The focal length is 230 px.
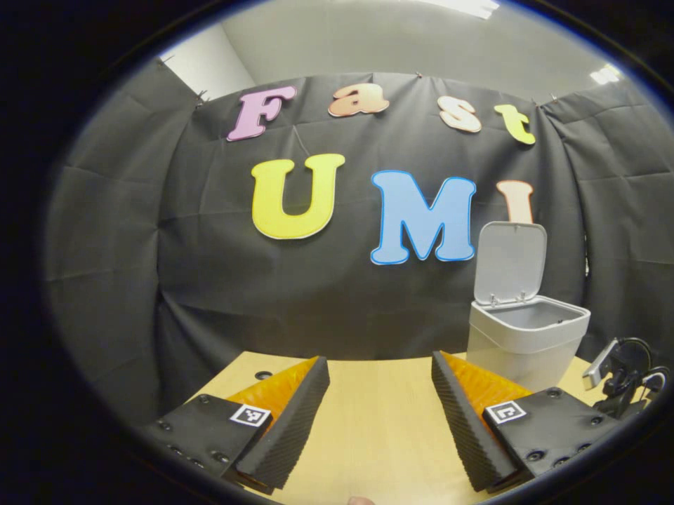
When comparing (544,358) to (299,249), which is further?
(299,249)

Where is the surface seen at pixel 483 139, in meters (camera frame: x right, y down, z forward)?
(0.579, -0.551, 0.674)

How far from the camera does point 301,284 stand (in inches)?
28.23

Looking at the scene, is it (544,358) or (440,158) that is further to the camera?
(440,158)

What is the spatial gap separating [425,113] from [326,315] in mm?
964

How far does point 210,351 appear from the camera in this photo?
0.757m

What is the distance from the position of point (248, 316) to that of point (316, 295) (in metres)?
0.280

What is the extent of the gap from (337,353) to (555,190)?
1.220m

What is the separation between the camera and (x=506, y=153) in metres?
0.659

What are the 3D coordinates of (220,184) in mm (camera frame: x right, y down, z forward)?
(-464, -294, 759)

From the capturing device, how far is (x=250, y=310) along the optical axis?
74.1cm

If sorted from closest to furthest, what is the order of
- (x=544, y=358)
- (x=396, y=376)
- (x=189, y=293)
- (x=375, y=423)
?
(x=544, y=358), (x=375, y=423), (x=396, y=376), (x=189, y=293)

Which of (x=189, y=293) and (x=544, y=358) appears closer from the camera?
(x=544, y=358)

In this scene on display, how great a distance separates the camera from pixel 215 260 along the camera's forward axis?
750 mm

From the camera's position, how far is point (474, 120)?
2.237ft

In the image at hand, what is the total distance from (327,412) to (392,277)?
1.652 ft

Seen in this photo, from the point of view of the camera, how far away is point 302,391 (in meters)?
0.096

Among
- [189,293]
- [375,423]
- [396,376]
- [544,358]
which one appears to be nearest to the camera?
[544,358]

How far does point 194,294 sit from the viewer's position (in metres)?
0.761

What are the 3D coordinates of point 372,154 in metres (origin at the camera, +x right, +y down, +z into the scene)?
(0.112, -0.391, 0.713)

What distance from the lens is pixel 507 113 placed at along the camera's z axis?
0.655m

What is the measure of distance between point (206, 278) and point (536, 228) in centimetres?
105.9

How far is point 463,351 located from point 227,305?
0.914 meters
